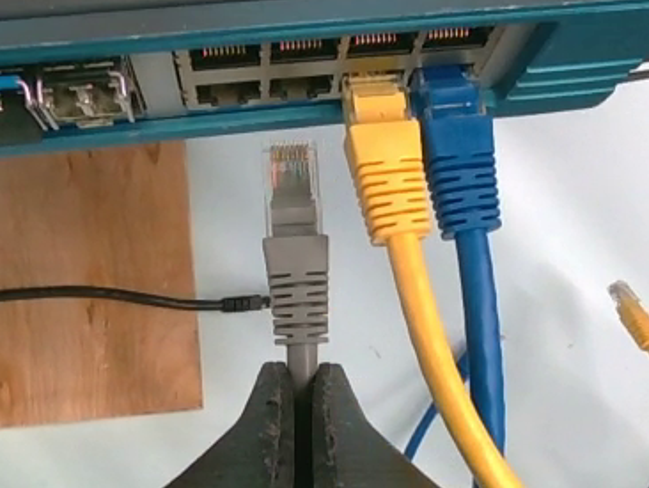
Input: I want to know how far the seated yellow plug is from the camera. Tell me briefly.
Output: 13.3 cm.
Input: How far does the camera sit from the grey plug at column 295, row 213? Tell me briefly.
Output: Depth: 13.2 cm.
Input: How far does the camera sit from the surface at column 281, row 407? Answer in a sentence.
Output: That's 11.2 cm.
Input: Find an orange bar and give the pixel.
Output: There isn't an orange bar in this view.
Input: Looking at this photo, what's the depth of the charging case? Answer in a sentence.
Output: This photo doesn't show any charging case.
